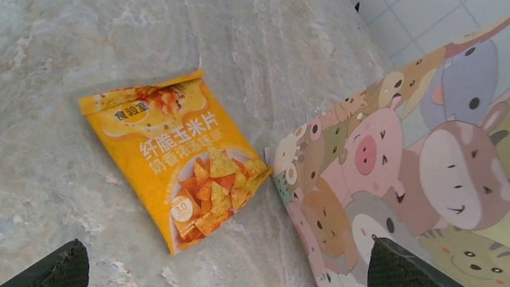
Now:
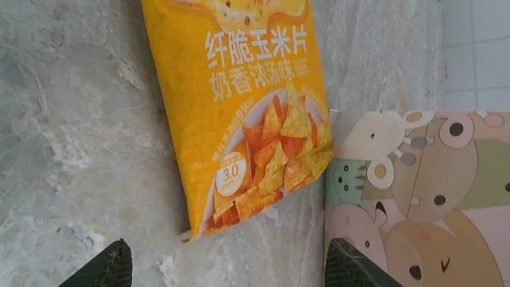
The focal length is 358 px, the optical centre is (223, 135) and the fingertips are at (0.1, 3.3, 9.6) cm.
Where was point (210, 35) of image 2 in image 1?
[142, 144]
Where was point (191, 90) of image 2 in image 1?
[140, 174]
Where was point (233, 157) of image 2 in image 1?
[178, 199]
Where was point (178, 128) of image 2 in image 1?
[141, 195]
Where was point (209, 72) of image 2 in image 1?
[147, 161]
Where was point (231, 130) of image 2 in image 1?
[171, 186]
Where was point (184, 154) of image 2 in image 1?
[148, 207]
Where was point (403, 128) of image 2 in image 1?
[295, 141]
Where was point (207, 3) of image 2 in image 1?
[135, 130]
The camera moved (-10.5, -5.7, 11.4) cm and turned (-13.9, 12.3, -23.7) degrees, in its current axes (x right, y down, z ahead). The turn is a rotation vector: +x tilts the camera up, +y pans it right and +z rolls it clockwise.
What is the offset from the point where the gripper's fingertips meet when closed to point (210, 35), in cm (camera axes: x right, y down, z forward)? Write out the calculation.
In image 1: (142, 144)
Lens distortion: small
Corrected for the turn = (142, 144) rotated by (13.9, -12.3, 23.7) degrees = (76, 1)
Disparity in x = 76 - 210 = -134 px
Pixels from centre = 76 - 223 = -147 px
Depth = (focal length * move right - pixels from centre * move ahead) / disparity = (358 * (-10.5) - (-147) * 11.4) / (-134) = (-3759 - (-1675.8)) / (-134) = -2083.2 / (-134) = 15.5 cm
Right of the camera = (x - centre x) * depth / focal length = (210 - 223) * 15.5 / 358 = -0.6 cm
Down from the camera = (y - centre y) * depth / focal length = (35 - 135) * 15.5 / 358 = -4.3 cm
Offset = (right, down, depth) - fingertips = (-0.6, -4.3, 15.5) - (0.1, 3.3, 9.6) = (-0.7, -7.6, 5.9) cm
Between the fingers? no
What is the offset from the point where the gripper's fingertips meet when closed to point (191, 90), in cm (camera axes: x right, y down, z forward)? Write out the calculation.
In image 1: (140, 174)
Lens distortion: small
Corrected for the turn = (140, 174) rotated by (13.9, -12.3, 23.7) degrees = (62, 31)
Disparity in x = 62 - 191 = -129 px
Pixels from centre = 62 - 223 = -161 px
Depth = (focal length * move right - pixels from centre * move ahead) / disparity = (358 * (-10.5) - (-161) * 11.4) / (-129) = (-3759 - (-1835.4)) / (-129) = -1923.6 / (-129) = 14.9 cm
Right of the camera = (x - centre x) * depth / focal length = (191 - 223) * 14.9 / 358 = -1.3 cm
Down from the camera = (y - centre y) * depth / focal length = (90 - 135) * 14.9 / 358 = -1.9 cm
Offset = (right, down, depth) - fingertips = (-1.3, -1.9, 14.9) - (0.1, 3.3, 9.6) = (-1.4, -5.2, 5.3) cm
Between the fingers? no
